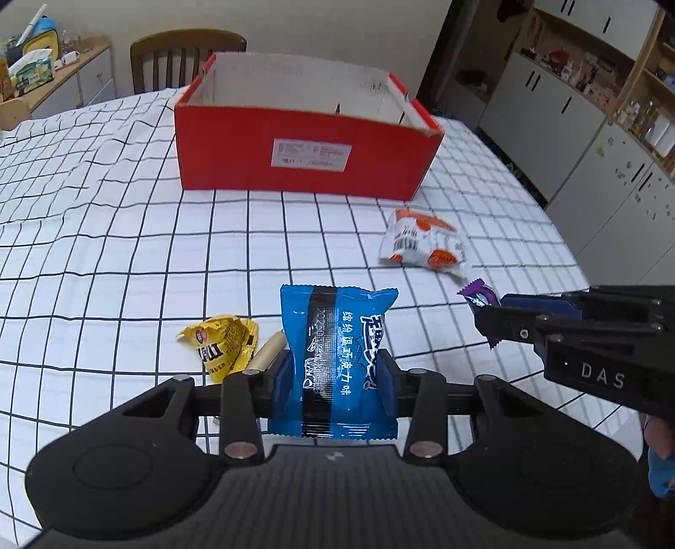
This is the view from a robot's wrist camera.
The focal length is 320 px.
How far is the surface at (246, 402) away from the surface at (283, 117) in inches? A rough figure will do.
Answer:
Estimated: 10 inches.
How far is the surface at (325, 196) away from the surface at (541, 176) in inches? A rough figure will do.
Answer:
Estimated: 85 inches.
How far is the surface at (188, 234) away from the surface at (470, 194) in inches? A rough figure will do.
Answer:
Estimated: 16 inches.
